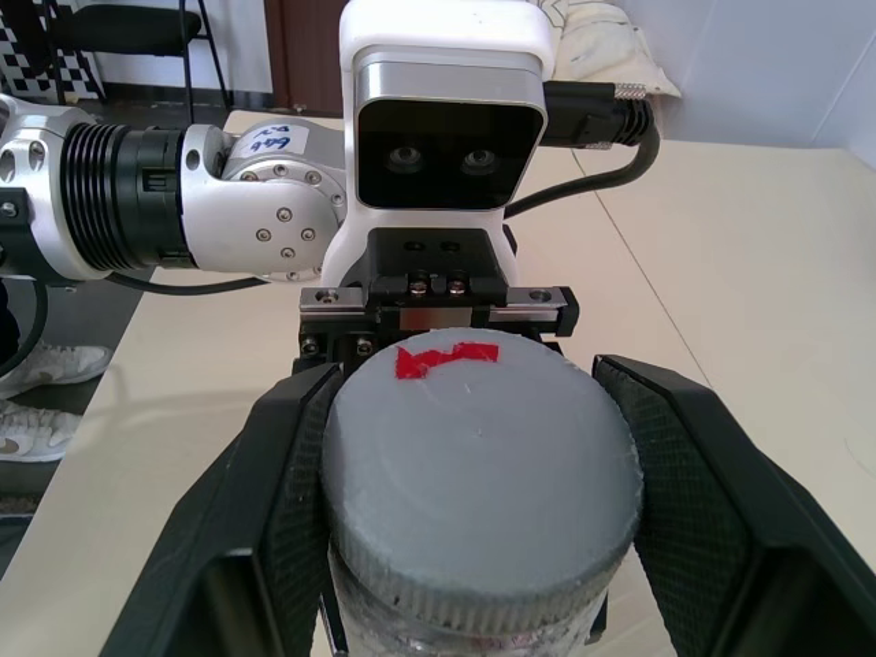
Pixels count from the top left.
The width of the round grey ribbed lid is 4.5 cm.
